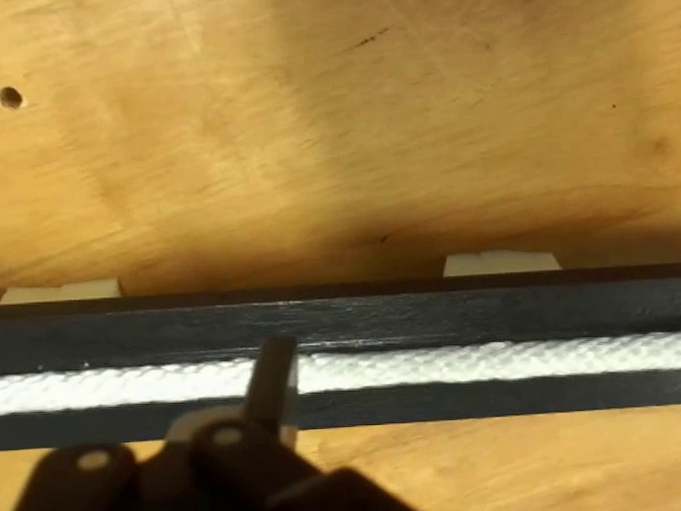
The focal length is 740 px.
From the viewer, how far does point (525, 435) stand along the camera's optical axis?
1.343 feet

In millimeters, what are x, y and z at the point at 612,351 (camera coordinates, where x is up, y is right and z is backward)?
(-42, 119, -320)

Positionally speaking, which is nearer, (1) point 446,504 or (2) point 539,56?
(2) point 539,56

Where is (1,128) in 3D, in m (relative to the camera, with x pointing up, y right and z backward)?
(0.054, -0.145, -0.325)

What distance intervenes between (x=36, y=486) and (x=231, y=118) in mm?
242

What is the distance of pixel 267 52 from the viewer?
31.3 cm

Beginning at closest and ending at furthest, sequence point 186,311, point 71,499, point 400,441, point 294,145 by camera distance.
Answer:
point 71,499, point 186,311, point 294,145, point 400,441

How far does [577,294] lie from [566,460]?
0.502 feet

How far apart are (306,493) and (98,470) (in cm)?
3.1

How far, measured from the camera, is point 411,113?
327 mm

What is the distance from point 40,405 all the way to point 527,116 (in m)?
0.246

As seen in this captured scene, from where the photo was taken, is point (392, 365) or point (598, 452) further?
point (598, 452)

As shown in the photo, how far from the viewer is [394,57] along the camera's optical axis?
31.5cm

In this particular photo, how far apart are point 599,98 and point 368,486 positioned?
0.274 meters

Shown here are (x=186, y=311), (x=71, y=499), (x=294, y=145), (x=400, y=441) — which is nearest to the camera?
(x=71, y=499)

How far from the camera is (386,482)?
1.387 feet

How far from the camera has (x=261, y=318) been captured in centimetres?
30.8

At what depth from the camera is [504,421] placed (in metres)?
0.406

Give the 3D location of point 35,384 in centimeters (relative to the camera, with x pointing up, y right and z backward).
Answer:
(-5.4, -12.8, -31.5)

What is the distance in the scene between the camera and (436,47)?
0.314m

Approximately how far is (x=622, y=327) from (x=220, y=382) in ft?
0.575

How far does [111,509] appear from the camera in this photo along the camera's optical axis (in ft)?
0.319

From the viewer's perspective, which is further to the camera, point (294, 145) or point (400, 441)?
point (400, 441)
